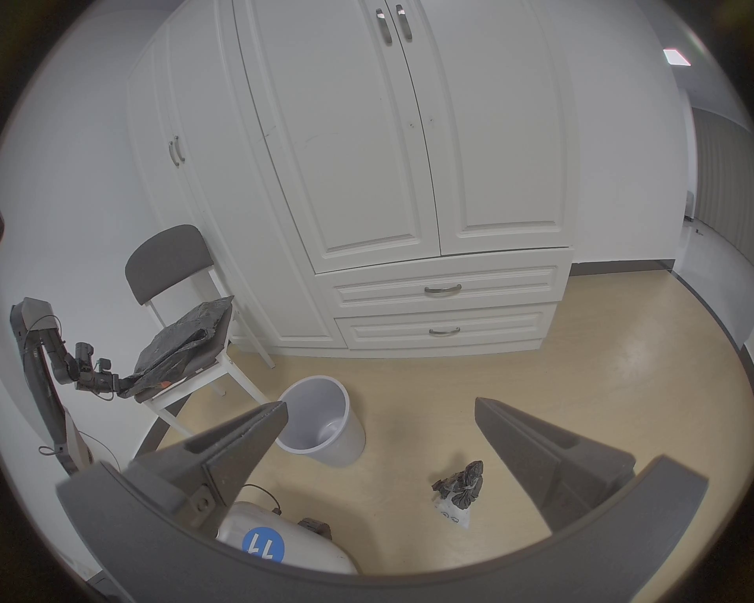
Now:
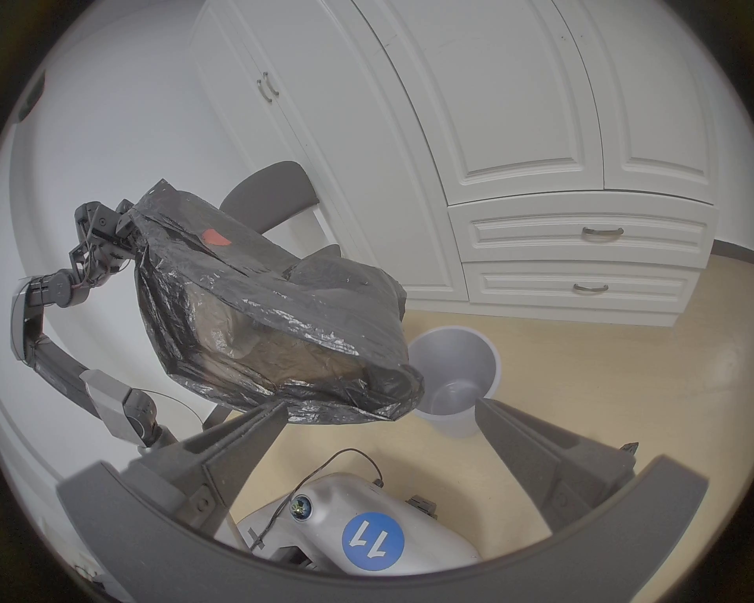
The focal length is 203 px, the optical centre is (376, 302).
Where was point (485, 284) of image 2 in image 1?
[357, 334]
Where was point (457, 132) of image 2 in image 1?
[317, 216]
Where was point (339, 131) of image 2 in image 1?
[229, 205]
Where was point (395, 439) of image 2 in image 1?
[291, 474]
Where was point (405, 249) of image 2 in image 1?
[288, 306]
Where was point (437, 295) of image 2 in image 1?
[321, 344]
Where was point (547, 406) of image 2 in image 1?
[415, 432]
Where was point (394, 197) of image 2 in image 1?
[274, 265]
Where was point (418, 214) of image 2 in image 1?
[294, 280]
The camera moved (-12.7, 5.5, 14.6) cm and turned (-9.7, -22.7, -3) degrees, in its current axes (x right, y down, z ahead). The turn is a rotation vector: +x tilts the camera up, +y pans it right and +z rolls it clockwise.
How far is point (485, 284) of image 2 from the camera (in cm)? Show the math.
Same point in image 1: (357, 334)
Lens distortion: too large to triangulate
Estimated depth ~ 62.6 cm
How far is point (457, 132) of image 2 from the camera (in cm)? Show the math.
Same point in image 1: (317, 216)
Lens distortion: too large to triangulate
Estimated depth ~ 36.3 cm
